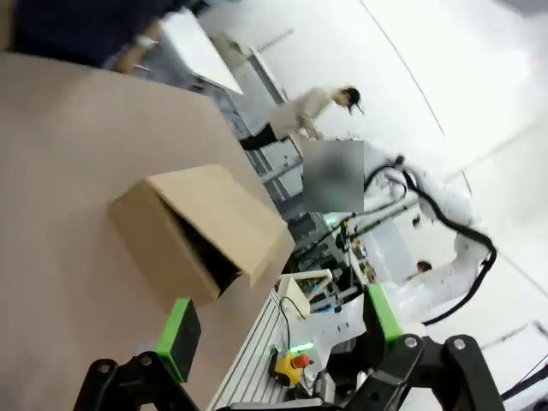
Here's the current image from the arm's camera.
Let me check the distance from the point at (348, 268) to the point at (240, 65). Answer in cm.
~273 cm
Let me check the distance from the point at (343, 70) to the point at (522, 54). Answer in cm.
~267 cm
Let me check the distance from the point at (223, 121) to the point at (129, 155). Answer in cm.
~57 cm
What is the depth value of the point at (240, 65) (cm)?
~360 cm
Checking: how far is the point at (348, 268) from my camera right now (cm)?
~272 cm
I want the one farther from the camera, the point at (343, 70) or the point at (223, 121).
the point at (343, 70)
